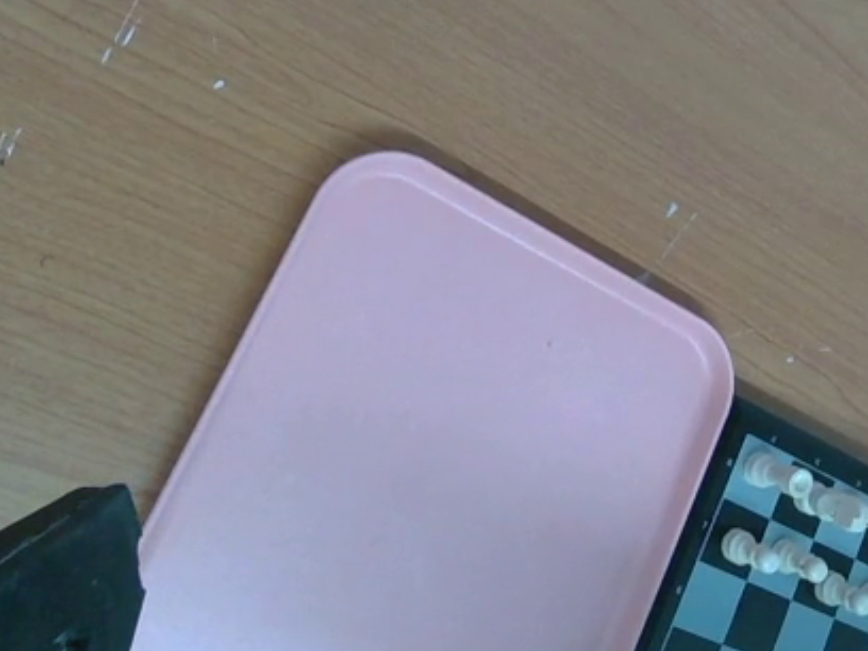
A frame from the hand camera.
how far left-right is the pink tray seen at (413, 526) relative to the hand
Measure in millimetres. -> 45 mm to the left
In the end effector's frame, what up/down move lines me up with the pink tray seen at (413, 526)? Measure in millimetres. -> 183 mm down
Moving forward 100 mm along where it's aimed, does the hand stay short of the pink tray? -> yes
